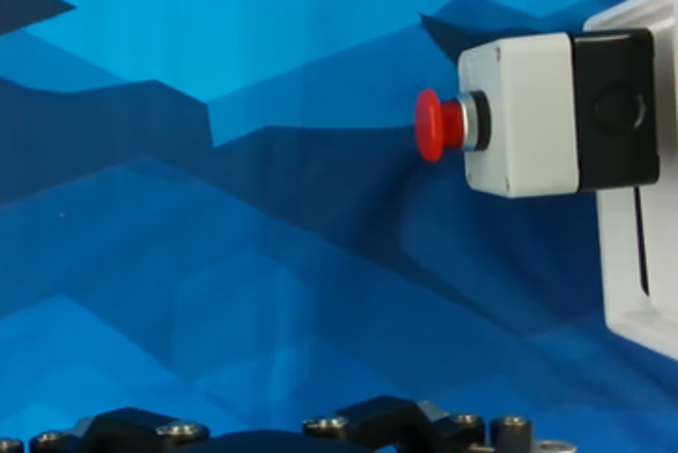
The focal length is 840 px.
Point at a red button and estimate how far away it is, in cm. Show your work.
Pixel: (436, 114)
Opposite edges: (440, 101), (440, 157)
Size in the image = 157 - 101 = 56 px
Real size ≈ 2.7 cm
Distance = focal length · real size / size in the image = 840 · 2.7 / 56 = 40.5 cm
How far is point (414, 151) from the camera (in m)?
0.450
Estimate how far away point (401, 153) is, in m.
0.450
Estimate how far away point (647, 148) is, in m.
0.382
